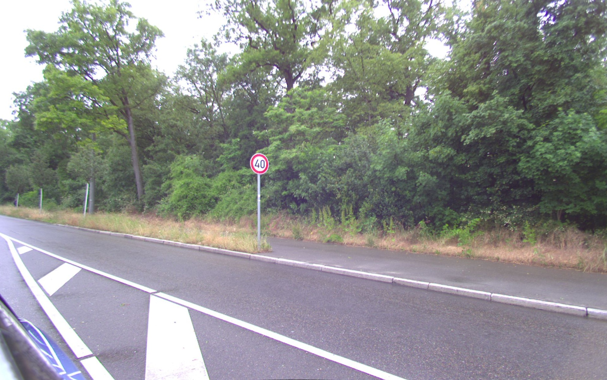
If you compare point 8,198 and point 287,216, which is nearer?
point 287,216

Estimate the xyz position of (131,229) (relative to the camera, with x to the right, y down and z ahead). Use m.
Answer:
(-7.27, 1.71, 13.70)

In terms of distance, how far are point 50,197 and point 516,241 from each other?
56754 mm

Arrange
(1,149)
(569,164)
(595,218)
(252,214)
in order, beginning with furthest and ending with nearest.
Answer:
(1,149) → (252,214) → (595,218) → (569,164)

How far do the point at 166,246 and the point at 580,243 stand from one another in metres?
12.7

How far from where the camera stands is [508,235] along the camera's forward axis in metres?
10.2

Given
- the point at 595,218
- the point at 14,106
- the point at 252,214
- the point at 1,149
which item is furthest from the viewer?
the point at 1,149

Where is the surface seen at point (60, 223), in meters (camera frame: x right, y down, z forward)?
(-14.58, 2.07, 19.29)

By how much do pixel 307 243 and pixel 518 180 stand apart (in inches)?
299

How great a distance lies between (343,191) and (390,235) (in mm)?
2920

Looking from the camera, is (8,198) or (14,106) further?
(8,198)

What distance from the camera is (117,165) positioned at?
30.7 metres

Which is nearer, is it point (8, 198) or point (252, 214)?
point (252, 214)

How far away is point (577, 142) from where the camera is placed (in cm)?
856

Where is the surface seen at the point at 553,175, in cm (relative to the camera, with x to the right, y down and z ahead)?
(710, -35, 878)

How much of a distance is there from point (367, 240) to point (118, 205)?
86.9 ft

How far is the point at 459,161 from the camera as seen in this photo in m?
10.6

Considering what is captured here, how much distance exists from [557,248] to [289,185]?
10269mm

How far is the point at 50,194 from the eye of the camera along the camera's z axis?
47.0 m

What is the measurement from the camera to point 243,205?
18047 mm

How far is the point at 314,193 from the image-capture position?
46.4 feet

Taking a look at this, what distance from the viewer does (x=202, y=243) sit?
10368mm

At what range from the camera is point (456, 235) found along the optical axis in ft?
33.6
